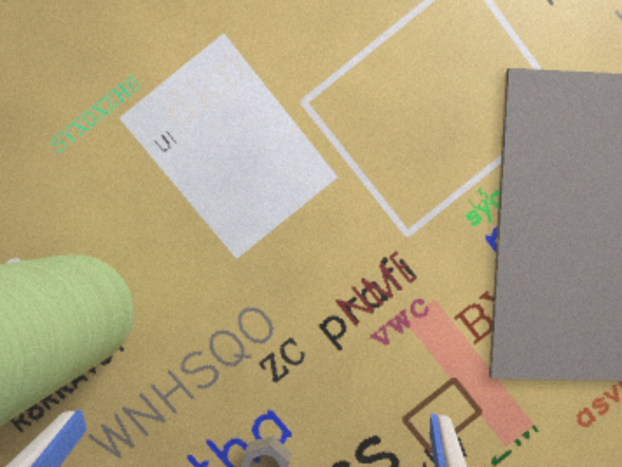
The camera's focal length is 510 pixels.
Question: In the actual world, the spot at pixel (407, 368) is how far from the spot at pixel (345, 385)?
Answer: approximately 0.02 metres

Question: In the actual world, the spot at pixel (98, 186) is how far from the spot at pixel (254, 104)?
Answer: approximately 0.05 metres

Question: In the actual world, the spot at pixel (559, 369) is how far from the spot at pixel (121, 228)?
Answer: approximately 0.13 metres

